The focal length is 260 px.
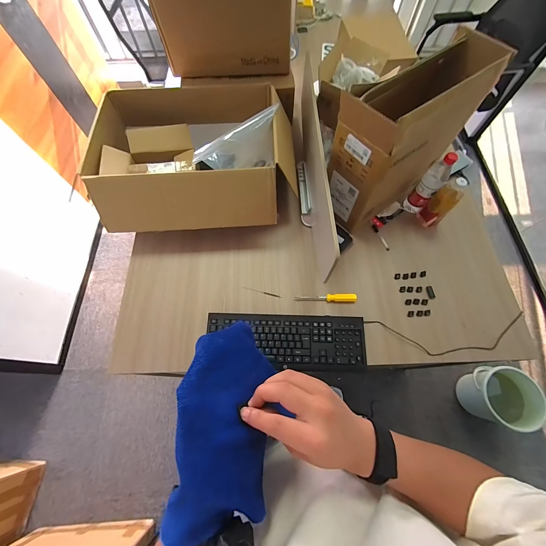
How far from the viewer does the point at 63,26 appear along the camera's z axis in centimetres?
161.7

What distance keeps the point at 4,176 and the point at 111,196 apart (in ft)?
3.043

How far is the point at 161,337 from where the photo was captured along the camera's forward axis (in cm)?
74.1

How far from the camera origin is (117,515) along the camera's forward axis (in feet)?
3.839

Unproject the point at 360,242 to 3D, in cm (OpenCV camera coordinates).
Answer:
(29.4, -10.4, 87.0)

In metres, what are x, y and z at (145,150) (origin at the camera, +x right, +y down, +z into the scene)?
(-0.417, -0.402, 0.843)

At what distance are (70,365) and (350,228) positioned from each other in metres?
1.572

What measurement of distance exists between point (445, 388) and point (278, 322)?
47.82 inches

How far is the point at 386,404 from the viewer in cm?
135.5

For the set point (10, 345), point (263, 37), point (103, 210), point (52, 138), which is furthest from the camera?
point (52, 138)

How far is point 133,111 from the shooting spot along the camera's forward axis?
0.866 meters

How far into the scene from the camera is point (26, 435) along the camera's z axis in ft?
4.127

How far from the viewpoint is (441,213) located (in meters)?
0.827

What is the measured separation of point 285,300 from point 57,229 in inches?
54.76

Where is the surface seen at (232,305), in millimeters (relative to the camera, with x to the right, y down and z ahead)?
(-122, 98, 776)

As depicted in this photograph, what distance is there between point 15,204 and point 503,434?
8.545 ft

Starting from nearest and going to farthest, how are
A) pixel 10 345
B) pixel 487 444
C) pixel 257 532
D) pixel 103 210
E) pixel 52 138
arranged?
pixel 257 532
pixel 103 210
pixel 10 345
pixel 487 444
pixel 52 138

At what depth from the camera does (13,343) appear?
3.862 ft

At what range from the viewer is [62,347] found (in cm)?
137.4

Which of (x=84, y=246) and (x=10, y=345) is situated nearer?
(x=10, y=345)

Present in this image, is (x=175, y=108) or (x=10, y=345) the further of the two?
(x=10, y=345)

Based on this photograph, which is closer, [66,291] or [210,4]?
[210,4]

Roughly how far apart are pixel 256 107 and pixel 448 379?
1.603 m
